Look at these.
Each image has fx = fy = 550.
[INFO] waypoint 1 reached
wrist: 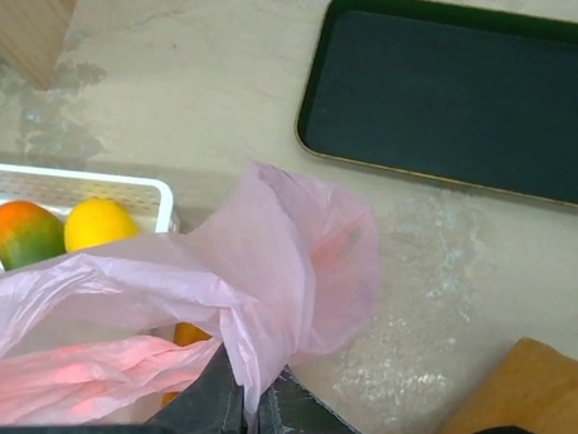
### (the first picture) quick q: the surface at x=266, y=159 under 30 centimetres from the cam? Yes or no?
no

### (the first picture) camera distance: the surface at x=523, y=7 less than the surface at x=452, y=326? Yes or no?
no

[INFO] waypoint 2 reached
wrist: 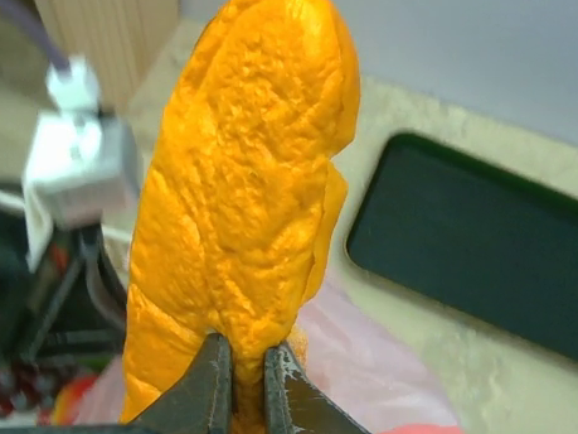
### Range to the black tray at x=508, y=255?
58 centimetres

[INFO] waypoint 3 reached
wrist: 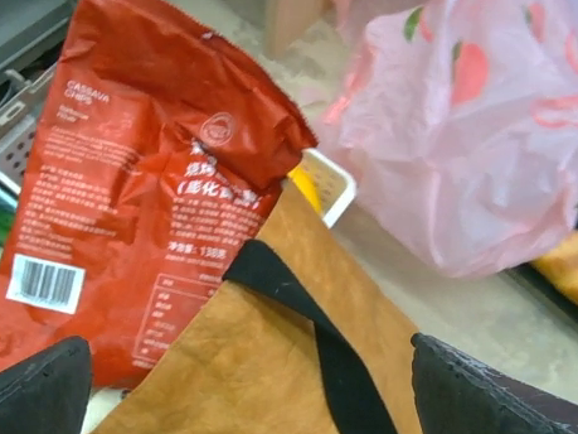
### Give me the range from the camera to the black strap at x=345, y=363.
32 centimetres

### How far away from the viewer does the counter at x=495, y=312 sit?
57 centimetres

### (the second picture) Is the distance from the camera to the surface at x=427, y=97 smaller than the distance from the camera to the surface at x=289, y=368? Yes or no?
no

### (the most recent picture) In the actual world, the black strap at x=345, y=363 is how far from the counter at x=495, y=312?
31 centimetres

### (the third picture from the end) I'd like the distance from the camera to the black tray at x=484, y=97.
54 centimetres

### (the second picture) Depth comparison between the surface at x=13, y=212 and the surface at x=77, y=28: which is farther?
the surface at x=77, y=28

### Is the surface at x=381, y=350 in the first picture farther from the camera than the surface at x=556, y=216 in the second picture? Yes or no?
no

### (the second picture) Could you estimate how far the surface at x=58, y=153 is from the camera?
24 centimetres

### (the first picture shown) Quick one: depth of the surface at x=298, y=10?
59 centimetres

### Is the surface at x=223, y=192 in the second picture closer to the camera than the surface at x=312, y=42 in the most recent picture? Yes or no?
yes

